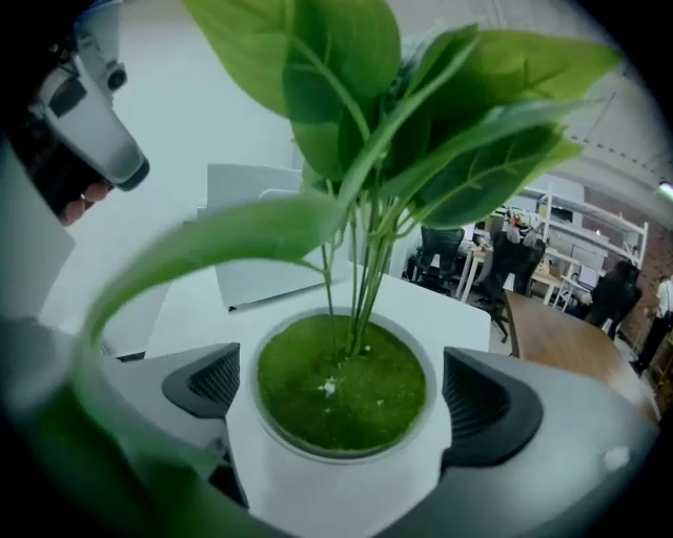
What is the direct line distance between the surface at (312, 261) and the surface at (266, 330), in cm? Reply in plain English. Roughly 17.2 centimeters.
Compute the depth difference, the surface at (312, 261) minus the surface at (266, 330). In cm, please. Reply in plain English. Around 10.9 centimeters deeper.
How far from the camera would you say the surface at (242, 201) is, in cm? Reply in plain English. Depth: 22.2 centimeters.
